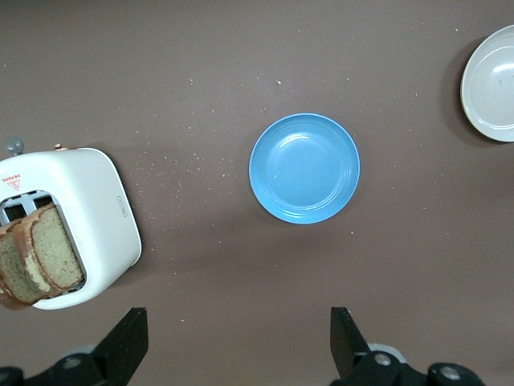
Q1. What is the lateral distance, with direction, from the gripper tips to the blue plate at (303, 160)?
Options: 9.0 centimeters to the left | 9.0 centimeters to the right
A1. 9.0 centimeters to the right

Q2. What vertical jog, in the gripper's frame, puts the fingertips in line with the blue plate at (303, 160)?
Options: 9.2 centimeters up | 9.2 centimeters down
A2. 9.2 centimeters up

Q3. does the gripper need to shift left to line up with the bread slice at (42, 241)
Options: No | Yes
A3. Yes

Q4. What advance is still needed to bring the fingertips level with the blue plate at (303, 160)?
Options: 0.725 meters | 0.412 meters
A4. 0.412 meters

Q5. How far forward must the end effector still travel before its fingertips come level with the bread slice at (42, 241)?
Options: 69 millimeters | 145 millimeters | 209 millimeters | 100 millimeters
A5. 209 millimeters

